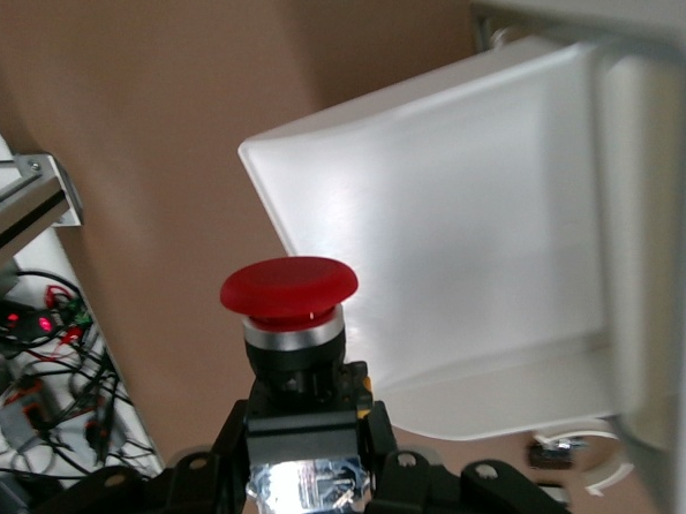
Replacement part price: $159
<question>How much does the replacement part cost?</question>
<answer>$159</answer>
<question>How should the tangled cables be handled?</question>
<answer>Move them gently and avoid pulling on them, so nothing gets disconnected.</answer>
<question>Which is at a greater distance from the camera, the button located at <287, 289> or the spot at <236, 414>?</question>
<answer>the spot at <236, 414></answer>
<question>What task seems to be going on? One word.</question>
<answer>Grasping</answer>
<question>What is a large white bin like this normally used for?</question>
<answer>It is normally used for holding or storing items.</answer>
